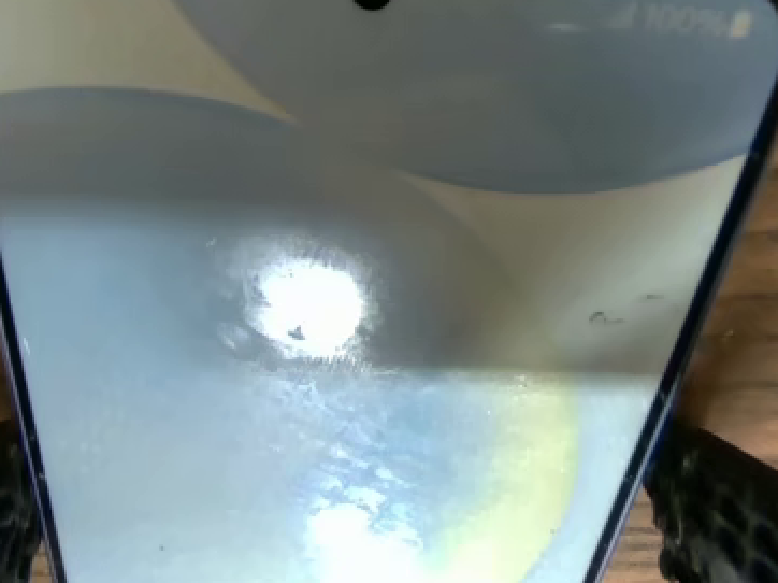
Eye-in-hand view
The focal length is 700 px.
> Is the phone seen at (366, 145) positioned less than 0.036m from the arm's fingertips? Return a boolean.
false
